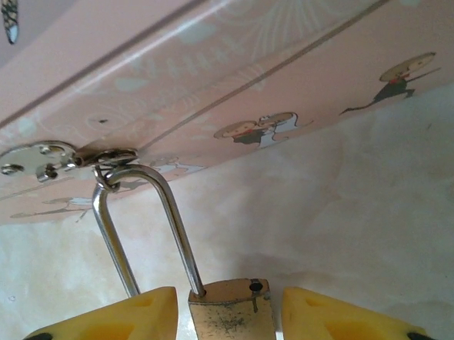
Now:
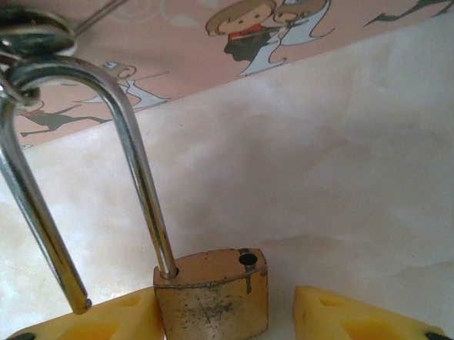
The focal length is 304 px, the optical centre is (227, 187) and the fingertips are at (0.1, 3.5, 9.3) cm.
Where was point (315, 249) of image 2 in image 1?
[316, 283]
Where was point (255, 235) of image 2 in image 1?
[272, 269]
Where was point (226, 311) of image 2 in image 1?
[239, 324]
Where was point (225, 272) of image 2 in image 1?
[238, 295]
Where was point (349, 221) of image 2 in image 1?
[345, 262]
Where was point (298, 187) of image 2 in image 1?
[303, 232]
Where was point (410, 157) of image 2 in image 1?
[394, 210]
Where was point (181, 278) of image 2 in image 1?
[207, 298]
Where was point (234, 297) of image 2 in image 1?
[244, 314]
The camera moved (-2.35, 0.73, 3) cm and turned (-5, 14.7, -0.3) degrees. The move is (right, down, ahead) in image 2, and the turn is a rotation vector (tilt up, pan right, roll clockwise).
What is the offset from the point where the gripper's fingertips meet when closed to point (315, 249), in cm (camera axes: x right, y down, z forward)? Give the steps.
Match in image 1: (316, 283)
Lens distortion: small
With the camera's turn undone = (316, 283) rotated by (5, -14.7, 0.3) degrees = (234, 252)
Shift in x = 234 - 315 = -81 px
Pixels from centre = 234 - 227 = 7 px
Depth = (focal length * move right - pixels from centre * move ahead) / shift = (304 * (-2.35) - 7 * 3) / (-81) = (-714.4 - 21) / (-81) = -735.4 / (-81) = 9.1 cm
Right of the camera = (x - centre x) * depth / focal length = (315 - 227) * 9.1 / 304 = 2.6 cm
Down from the camera = (y - centre y) * depth / focal length = (249 - 187) * 9.1 / 304 = 1.9 cm
Offset = (right, down, depth) - fingertips = (2.6, 1.9, 9.1) - (0.1, 3.5, 9.3) = (2.5, -1.6, -0.2) cm
If I closed now, would that point be between the fingertips? maybe
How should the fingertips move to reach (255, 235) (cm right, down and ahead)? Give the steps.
Match in image 1: (272, 269)
Lens distortion: small
With the camera's turn undone = (272, 269) rotated by (5, -14.7, 0.3) degrees = (193, 241)
Shift in x = 193 - 255 = -62 px
Pixels from centre = 193 - 227 = -34 px
Depth = (focal length * move right - pixels from centre * move ahead) / shift = (304 * (-2.35) - (-34) * 3) / (-62) = (-714.4 - (-102)) / (-62) = -612.4 / (-62) = 9.9 cm
Right of the camera = (x - centre x) * depth / focal length = (255 - 227) * 9.9 / 304 = 0.9 cm
Down from the camera = (y - centre y) * depth / focal length = (235 - 187) * 9.9 / 304 = 1.6 cm
Offset = (right, down, depth) - fingertips = (0.9, 1.6, 9.9) - (0.1, 3.5, 9.3) = (0.8, -1.9, 0.6) cm
If I closed now, would that point be between the fingertips? maybe
